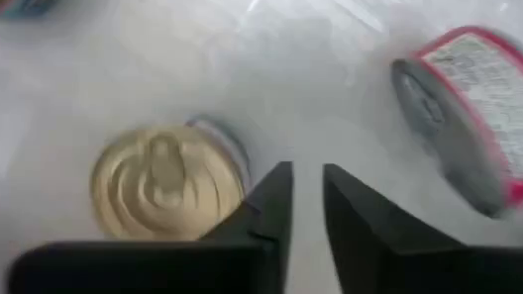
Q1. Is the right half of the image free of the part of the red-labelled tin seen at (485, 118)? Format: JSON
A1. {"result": "no"}

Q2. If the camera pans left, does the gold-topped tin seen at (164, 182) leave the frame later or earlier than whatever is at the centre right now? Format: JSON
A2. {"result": "later"}

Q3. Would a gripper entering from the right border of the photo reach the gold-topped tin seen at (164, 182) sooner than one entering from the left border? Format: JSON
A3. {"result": "no"}

